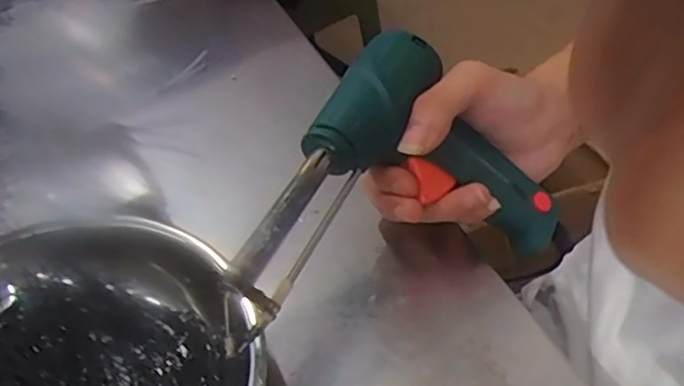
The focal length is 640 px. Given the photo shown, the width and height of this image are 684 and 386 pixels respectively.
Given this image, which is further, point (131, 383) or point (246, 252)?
point (131, 383)

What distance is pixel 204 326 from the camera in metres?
0.326

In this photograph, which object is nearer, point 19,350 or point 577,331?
point 19,350

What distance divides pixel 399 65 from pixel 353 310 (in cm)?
13.0

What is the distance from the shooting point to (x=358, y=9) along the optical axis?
1.201 metres

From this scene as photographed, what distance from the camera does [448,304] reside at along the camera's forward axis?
0.351m

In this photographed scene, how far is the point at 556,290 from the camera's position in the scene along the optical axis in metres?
0.423

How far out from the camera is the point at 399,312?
34.4 cm

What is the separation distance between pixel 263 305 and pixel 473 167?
146mm

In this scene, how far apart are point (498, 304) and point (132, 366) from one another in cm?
19.4

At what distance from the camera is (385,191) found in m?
0.335

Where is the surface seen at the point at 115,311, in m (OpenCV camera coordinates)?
(-0.116, 0.061, 0.330)

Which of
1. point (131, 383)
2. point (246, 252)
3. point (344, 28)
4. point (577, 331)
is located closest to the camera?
point (246, 252)

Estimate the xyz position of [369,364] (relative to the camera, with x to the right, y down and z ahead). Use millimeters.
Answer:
(13, 84, 318)

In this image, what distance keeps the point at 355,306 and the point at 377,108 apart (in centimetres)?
10.4

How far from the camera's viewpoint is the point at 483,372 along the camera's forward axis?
1.014 feet

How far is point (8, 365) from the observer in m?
0.314

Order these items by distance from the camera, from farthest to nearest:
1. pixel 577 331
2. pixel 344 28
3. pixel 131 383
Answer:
1. pixel 344 28
2. pixel 577 331
3. pixel 131 383

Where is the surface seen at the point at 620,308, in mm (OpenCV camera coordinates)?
(155, 64, 359)

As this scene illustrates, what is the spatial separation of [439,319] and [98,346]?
172 millimetres

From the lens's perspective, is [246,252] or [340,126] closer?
[246,252]

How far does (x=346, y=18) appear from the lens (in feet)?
3.865

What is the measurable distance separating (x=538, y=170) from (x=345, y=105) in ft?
0.435
